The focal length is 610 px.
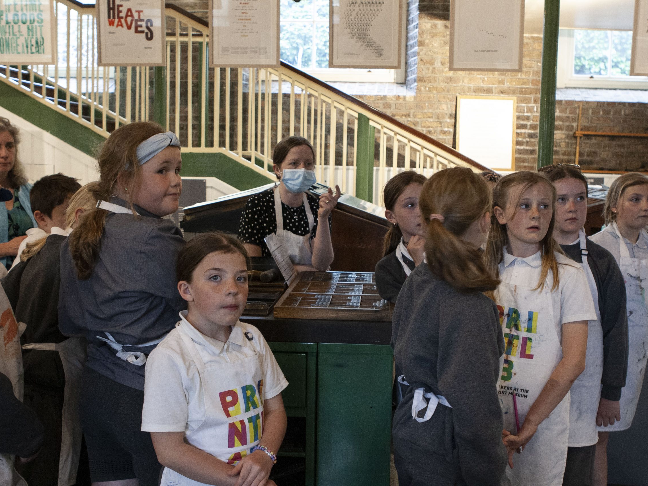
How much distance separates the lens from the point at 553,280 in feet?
5.38

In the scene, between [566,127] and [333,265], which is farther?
[566,127]

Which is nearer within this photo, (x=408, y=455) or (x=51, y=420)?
(x=408, y=455)

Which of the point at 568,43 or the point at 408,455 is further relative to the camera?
the point at 568,43

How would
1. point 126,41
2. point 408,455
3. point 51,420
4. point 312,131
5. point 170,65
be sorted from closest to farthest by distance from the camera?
point 408,455
point 51,420
point 126,41
point 312,131
point 170,65

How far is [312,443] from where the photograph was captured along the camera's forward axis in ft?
6.09

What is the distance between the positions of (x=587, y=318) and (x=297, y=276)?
124 cm

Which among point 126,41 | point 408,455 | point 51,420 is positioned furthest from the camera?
point 126,41

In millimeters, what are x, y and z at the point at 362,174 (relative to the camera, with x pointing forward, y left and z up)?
(5830, -365, 659)

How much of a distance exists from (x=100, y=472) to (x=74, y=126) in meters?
4.55

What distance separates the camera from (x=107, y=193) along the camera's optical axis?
1.57 m

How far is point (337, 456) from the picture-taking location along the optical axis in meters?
1.85

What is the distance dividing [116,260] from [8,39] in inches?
117

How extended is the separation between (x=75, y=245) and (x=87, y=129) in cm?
442

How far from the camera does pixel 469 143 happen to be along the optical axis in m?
7.39

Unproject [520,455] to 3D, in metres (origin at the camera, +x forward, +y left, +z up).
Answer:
(1.64, -0.53, -0.57)

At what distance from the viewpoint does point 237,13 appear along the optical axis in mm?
3351

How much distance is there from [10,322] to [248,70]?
615 cm

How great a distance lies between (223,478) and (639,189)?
1923 millimetres

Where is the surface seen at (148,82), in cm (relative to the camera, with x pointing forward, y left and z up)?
(576, 167, 153)

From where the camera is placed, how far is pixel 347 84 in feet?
25.0

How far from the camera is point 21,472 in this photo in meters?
1.72

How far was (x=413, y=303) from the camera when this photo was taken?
1.41 metres
